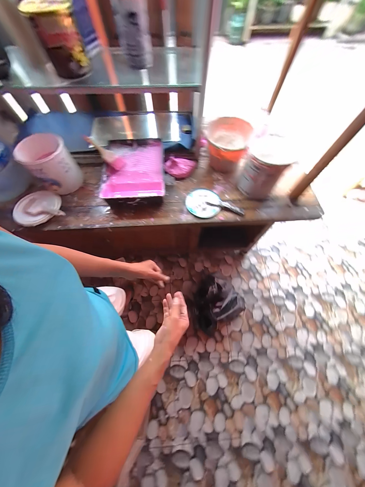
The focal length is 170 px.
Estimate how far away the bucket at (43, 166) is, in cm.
75.2
